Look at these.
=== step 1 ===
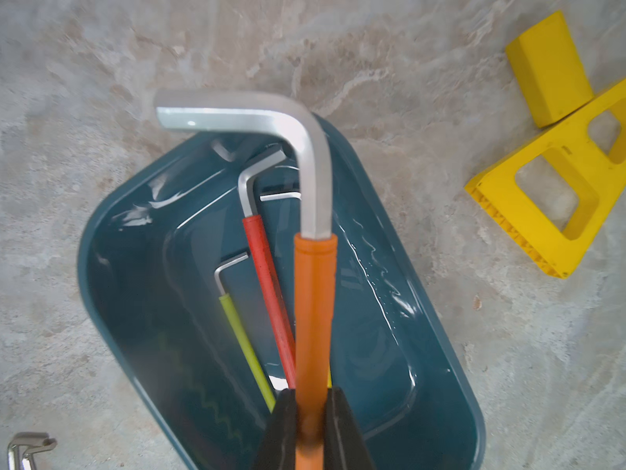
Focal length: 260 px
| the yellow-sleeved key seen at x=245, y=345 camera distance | 20.7cm |
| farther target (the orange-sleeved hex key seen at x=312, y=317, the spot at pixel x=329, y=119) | The spot at pixel x=329, y=119 |
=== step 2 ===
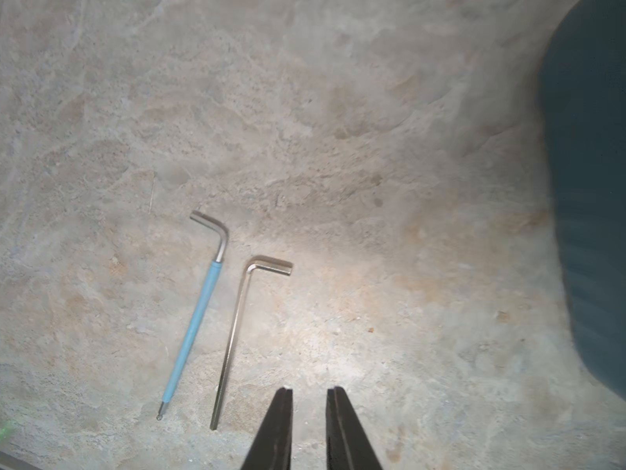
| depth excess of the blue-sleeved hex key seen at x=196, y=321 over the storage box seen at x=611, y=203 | 6.1cm |
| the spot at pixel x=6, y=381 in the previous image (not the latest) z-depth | 21.3cm |
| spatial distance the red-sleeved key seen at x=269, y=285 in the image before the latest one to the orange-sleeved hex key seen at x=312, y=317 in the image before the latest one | 12.8cm |
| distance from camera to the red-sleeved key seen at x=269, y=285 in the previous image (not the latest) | 19.6cm |
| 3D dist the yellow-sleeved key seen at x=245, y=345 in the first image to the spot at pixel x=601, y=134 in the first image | 30.5cm |
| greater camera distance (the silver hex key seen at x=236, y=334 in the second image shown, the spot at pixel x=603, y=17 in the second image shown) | The silver hex key seen at x=236, y=334 in the second image shown |
